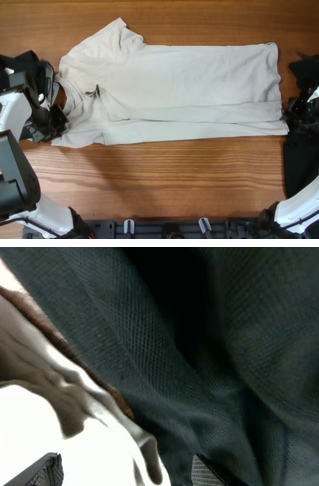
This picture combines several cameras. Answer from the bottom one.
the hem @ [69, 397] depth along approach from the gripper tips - 1.5 cm
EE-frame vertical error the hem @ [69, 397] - 2.1 cm up
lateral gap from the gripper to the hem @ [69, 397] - 2.4 cm left
